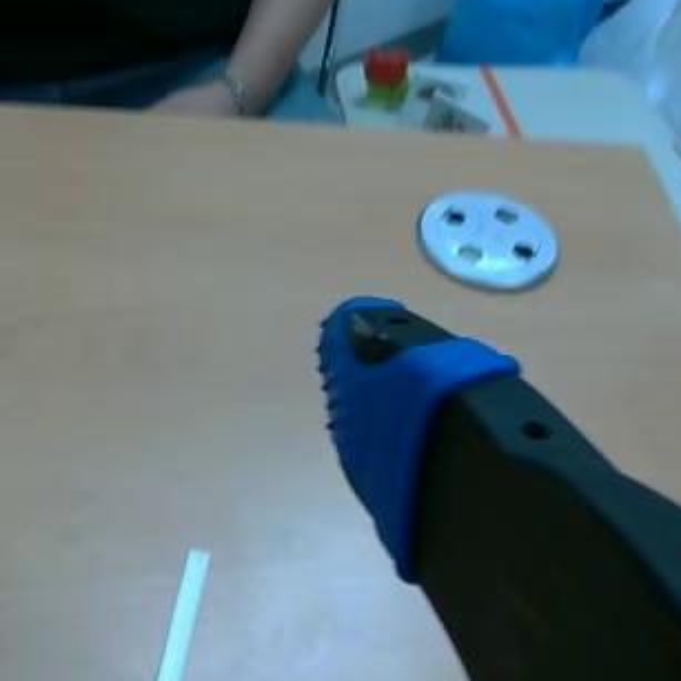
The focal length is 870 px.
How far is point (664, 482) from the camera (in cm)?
38.7
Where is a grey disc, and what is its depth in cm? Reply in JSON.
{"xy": [489, 240], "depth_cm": 46.6}
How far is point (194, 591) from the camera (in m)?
0.34
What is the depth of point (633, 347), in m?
0.44
